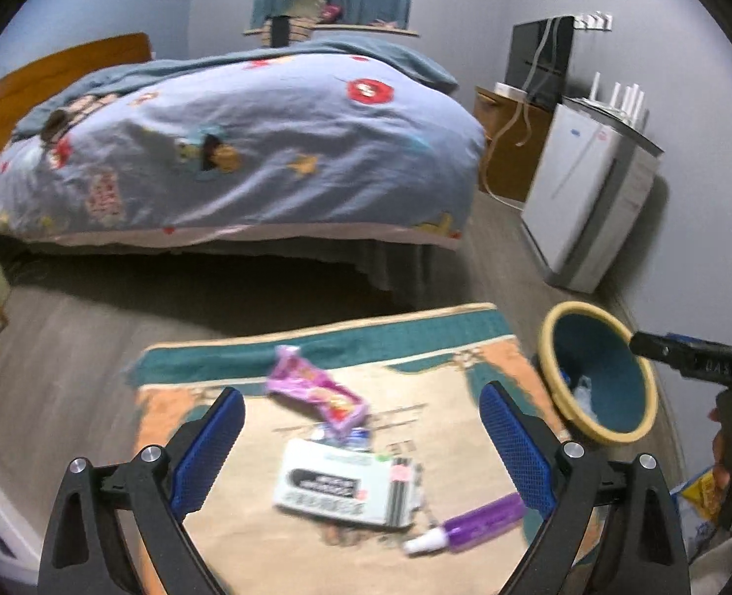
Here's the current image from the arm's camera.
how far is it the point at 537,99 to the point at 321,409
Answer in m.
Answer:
approximately 1.512 metres
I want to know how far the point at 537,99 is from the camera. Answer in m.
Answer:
approximately 1.012 metres
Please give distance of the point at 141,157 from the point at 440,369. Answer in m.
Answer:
approximately 0.700 metres
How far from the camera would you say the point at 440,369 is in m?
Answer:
approximately 0.365 metres
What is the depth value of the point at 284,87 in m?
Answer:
approximately 0.426 metres
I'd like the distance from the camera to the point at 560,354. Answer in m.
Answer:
approximately 0.489 metres
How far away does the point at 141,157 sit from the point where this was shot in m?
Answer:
approximately 0.462 metres
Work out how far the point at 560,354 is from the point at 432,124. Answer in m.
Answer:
approximately 0.467 metres
